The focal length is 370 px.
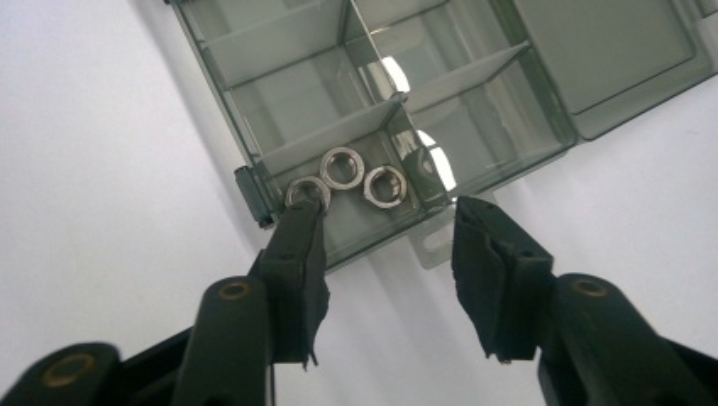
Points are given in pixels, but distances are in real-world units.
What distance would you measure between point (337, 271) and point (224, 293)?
0.115 metres

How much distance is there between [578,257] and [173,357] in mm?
203

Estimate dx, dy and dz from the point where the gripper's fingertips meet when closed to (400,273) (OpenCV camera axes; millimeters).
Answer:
(12, 29, 72)

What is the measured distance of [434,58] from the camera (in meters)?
0.195

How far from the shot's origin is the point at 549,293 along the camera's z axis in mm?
70

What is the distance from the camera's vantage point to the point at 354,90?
0.613 ft

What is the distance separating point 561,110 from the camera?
15.9cm

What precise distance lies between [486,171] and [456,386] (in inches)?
4.36

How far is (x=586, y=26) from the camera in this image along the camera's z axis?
204mm

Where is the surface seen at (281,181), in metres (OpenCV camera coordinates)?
(-0.037, -0.010, 0.177)

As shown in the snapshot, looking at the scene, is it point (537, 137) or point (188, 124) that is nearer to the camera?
point (188, 124)

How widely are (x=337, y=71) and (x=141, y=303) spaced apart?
144mm

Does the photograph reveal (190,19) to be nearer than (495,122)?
Yes

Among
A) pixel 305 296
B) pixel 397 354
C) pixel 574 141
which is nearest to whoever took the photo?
pixel 305 296

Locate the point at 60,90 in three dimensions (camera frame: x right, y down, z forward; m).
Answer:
(-0.138, -0.052, 0.168)

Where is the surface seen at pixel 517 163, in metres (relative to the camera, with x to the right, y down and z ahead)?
(0.084, -0.021, 0.195)

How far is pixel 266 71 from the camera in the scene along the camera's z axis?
18.1 cm

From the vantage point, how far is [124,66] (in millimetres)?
173

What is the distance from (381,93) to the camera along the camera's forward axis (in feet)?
0.588

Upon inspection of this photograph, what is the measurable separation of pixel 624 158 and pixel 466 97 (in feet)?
0.324

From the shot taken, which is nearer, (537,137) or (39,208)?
(39,208)

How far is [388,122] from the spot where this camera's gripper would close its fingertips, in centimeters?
7.8

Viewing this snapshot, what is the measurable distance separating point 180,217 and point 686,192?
0.907ft

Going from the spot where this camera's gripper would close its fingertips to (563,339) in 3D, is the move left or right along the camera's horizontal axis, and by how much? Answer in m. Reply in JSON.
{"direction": "right", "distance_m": 0.026}

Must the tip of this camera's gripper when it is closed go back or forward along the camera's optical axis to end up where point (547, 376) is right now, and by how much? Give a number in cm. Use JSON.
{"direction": "back", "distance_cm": 4.4}

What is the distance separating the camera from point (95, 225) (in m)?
0.166

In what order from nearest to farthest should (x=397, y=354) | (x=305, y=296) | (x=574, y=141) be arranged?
1. (x=305, y=296)
2. (x=574, y=141)
3. (x=397, y=354)
